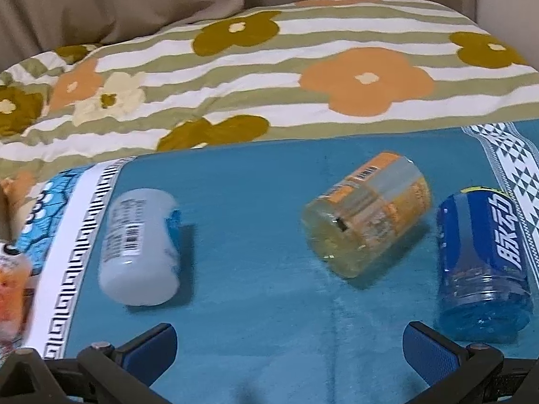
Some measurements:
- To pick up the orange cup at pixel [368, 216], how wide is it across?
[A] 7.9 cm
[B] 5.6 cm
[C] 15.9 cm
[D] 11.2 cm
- B
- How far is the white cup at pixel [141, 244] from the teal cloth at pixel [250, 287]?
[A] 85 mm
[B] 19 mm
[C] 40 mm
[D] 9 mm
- A
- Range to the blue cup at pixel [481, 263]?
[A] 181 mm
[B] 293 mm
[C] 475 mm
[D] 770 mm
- A
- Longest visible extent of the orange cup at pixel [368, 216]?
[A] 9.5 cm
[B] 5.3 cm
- A
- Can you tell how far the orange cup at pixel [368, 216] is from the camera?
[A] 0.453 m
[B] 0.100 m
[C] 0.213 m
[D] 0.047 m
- C
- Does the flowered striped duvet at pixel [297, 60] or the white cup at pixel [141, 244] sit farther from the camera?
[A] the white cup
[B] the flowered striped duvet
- B
